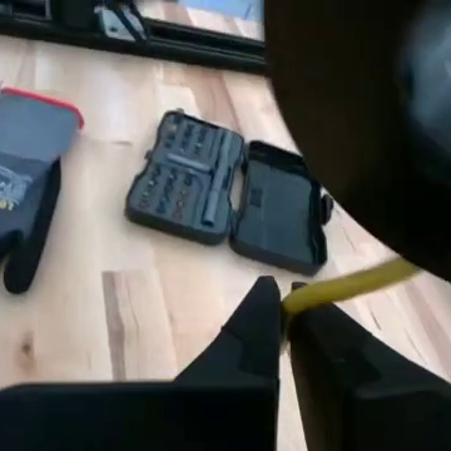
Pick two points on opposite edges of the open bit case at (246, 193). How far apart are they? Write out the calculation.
True size: about 18.5 cm
Endpoints: (147, 163), (328, 219)
Size in the image = sqrt((328 - 147)^2 + (219 - 163)^2) = 189 px
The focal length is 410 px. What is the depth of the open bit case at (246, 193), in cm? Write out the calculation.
Depth = focal length * true size / size in the image = 410 * 18.5 / 189 = 40.1 cm
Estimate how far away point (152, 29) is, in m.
0.543
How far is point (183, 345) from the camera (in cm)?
29.4
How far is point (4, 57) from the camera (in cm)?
43.1
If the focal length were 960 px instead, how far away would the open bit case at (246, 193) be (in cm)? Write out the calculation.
Depth = focal length * true size / size in the image = 960 * 18.5 / 189 = 94.0 cm
